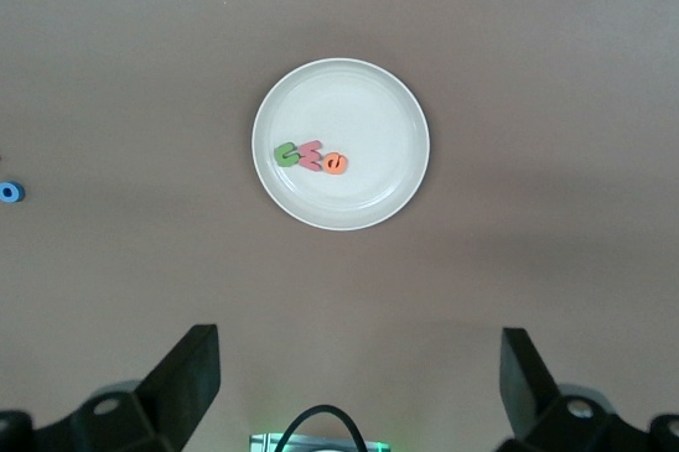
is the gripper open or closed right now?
The gripper is open, with its two fingers wide apart.
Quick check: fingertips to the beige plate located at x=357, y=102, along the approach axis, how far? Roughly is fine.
40 cm.
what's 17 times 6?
17 times 6 is 102.
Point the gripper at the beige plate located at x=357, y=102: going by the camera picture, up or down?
Up.
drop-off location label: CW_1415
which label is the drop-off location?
CW_1415
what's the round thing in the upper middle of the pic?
It's a plate with a few small foam-like pieces on it.
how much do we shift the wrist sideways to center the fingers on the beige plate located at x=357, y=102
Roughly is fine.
Left by 3 cm.
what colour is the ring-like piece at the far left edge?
blue
